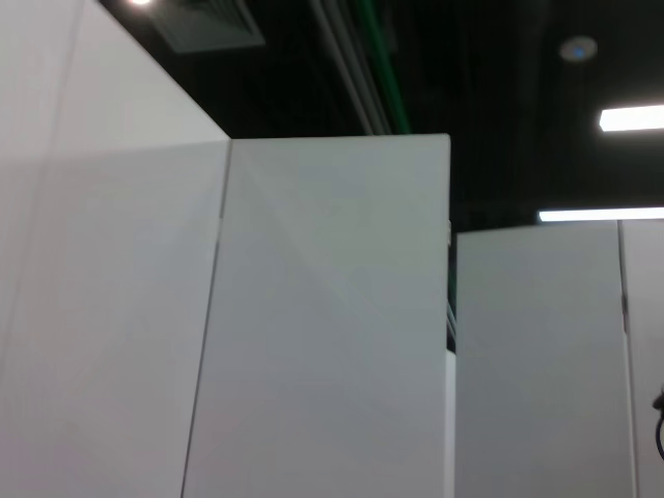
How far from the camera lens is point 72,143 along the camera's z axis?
753 mm

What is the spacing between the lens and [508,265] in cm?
159.0

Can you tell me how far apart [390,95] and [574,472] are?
8.902 feet

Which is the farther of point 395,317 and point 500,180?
point 500,180

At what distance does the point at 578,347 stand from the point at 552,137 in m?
3.07

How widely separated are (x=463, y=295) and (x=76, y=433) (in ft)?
3.57

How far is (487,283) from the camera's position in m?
1.59

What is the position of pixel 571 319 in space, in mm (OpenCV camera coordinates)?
(570, 156, 1475)

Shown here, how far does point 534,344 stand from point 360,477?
0.76 metres

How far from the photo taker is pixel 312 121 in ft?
13.10

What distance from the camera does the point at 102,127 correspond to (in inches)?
31.89

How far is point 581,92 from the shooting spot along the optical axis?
3.83m

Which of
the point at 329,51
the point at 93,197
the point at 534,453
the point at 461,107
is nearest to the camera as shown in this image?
the point at 93,197

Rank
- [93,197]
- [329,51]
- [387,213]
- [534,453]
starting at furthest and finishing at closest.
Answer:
[329,51] > [534,453] > [387,213] > [93,197]

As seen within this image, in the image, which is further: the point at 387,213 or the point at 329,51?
the point at 329,51

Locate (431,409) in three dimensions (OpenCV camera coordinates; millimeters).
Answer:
(148, 221, 890)

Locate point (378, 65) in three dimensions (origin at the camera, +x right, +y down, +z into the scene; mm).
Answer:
(289, -1017, 3465)

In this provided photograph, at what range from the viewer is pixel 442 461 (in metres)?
0.86

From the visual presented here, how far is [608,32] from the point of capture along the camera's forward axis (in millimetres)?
3421

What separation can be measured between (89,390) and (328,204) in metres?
0.48

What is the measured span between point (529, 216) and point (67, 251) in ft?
15.55

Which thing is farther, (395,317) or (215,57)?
(215,57)

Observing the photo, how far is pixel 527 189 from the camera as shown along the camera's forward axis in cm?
473.4
